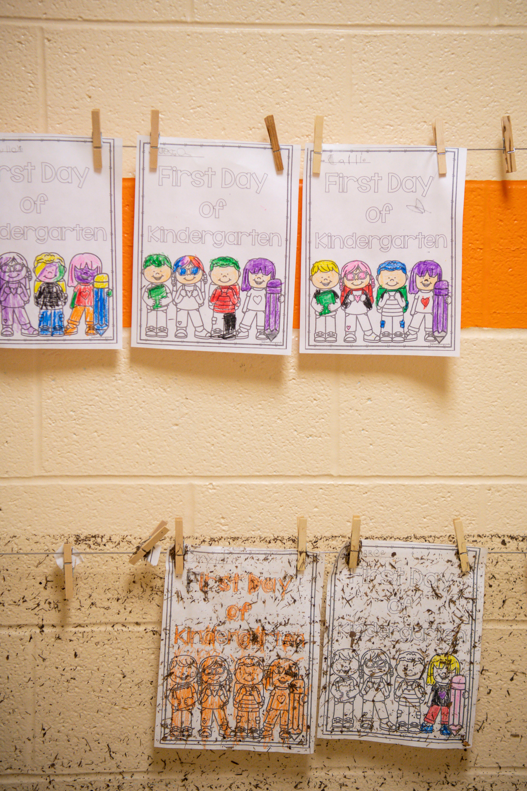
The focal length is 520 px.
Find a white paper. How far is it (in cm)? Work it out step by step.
Location: (209, 231)
Edge pixels: (212, 350), (217, 141)
Span in the image = √((217 - 212)² + (350 - 141)²) = 209 px
Actual span ≈ 27.9 cm
Distance from the camera = focal length · actual span / span in the image = 520 · 27.9 / 209 = 69.4 cm
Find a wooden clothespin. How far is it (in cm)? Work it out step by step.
Location: (154, 138)
Edge pixels: (153, 169), (154, 110)
Span in the image = √((154 - 153)² + (169 - 110)²) = 59 px
Actual span ≈ 7.7 cm
Distance from the camera = focal length · actual span / span in the image = 520 · 7.7 / 59 = 67.9 cm
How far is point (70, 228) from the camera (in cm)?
69.2
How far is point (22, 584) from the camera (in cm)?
72.2
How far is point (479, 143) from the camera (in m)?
0.71
